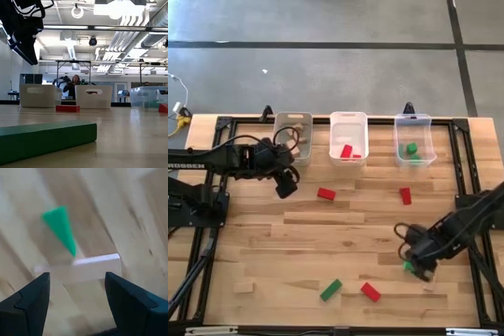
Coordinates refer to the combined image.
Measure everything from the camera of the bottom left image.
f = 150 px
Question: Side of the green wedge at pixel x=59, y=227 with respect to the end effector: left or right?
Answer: Left

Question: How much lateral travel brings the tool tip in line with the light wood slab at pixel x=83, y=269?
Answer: Right 16 millimeters

